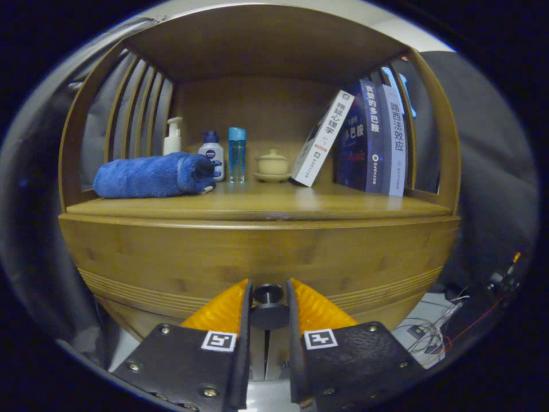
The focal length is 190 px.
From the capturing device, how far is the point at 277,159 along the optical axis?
14.69 inches

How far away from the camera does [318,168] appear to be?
12.94 inches

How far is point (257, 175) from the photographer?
390 millimetres

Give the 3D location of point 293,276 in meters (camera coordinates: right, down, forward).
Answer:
(0.017, 0.068, 0.148)

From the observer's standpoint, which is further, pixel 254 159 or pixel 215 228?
pixel 254 159

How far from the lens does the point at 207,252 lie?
13.8 cm

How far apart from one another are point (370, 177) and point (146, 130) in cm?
47.6

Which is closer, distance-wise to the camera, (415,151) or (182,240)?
(182,240)

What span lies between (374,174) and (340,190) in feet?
0.256

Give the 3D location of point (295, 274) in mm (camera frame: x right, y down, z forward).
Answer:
(18, 66, 147)

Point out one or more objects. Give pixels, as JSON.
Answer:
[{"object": "knob", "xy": [268, 294]}]

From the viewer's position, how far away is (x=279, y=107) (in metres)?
0.452

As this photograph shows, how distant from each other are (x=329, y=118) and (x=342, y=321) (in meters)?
0.356

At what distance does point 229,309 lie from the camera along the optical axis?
95 millimetres

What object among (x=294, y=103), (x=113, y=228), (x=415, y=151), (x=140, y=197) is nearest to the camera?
(x=113, y=228)

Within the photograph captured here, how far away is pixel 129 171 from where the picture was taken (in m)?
0.180

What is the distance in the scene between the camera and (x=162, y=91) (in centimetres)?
34.4

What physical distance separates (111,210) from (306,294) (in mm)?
199
